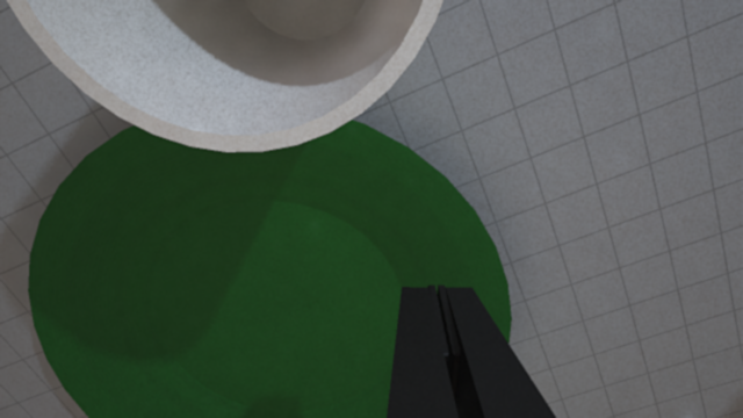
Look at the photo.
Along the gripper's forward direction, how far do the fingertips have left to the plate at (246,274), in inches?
Around 2.7 inches to go.
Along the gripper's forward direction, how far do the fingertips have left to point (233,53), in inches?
Around 1.3 inches to go.
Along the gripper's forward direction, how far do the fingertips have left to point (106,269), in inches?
Around 2.5 inches to go.
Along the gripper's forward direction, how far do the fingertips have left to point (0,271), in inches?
Around 2.9 inches to go.
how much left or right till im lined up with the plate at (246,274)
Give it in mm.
68 millimeters to the left or so.
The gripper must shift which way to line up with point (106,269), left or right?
Left, as far as I can tell.
